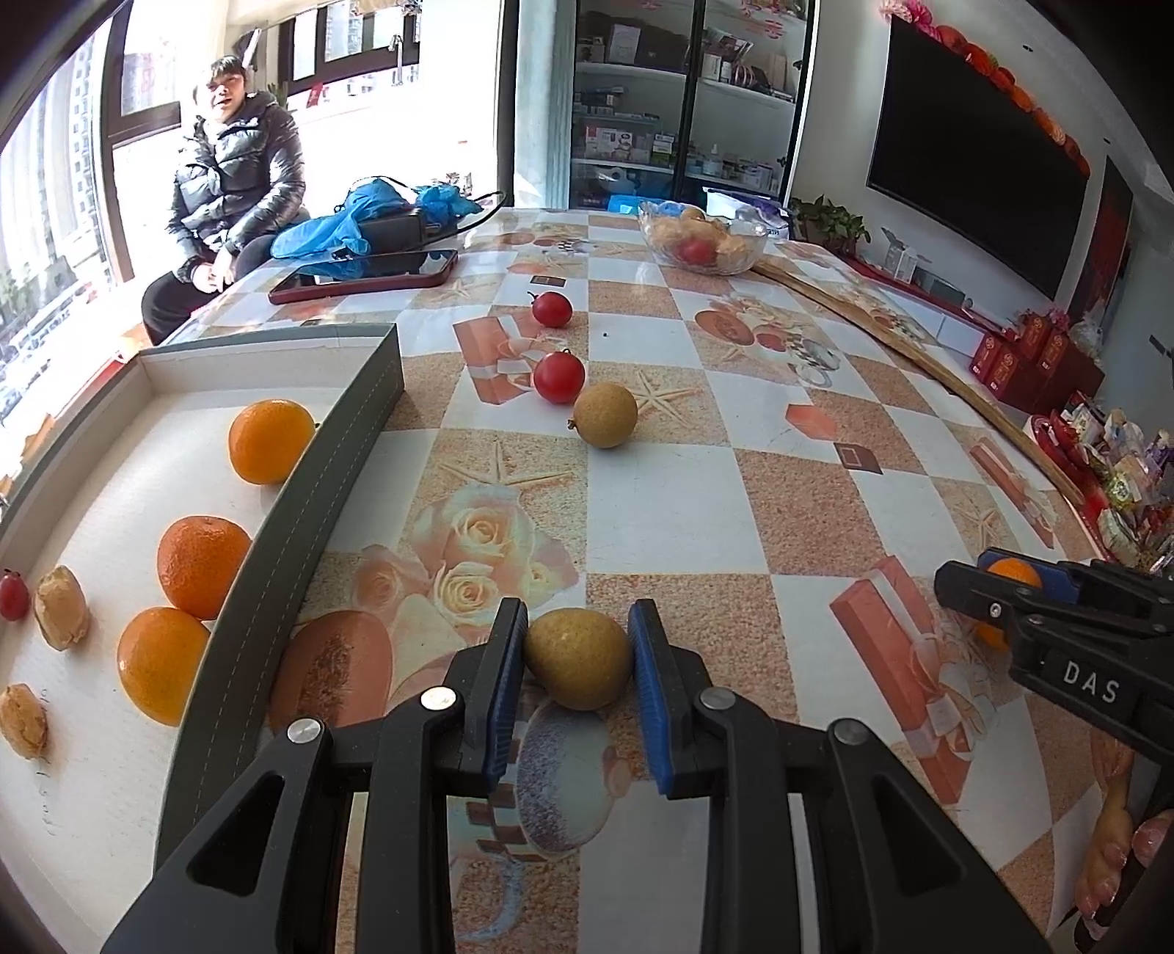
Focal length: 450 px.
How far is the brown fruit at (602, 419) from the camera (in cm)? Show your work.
Real span ≈ 2.6 cm
Opposite edges: (590, 444), (619, 385)
Span in the image = √((619 − 590)² + (444 − 385)²) = 66 px
Depth = focal length × real span ÷ span in the image = 450 × 2.6 ÷ 66 = 17.7 cm
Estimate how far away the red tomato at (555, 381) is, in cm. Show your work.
Real span ≈ 2.3 cm
Opposite edges: (543, 397), (576, 357)
Span in the image = √((576 − 543)² + (397 − 357)²) = 52 px
Depth = focal length × real span ÷ span in the image = 450 × 2.3 ÷ 52 = 19.9 cm
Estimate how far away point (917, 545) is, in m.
0.157
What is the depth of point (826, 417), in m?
0.216
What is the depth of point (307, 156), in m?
0.956
